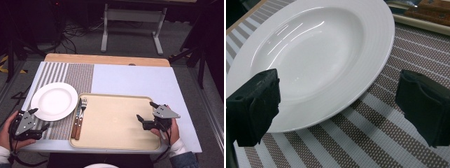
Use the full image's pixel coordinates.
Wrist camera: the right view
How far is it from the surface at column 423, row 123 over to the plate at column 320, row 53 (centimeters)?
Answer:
It comes to 15 centimeters.
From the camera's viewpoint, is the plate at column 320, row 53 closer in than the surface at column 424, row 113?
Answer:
No
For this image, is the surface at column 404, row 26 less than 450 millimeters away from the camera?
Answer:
Yes
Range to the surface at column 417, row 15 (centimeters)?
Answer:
Looks like 17 centimeters.
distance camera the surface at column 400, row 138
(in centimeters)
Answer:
It's roughly 12 centimeters from the lens.
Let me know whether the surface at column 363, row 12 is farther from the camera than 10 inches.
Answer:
No
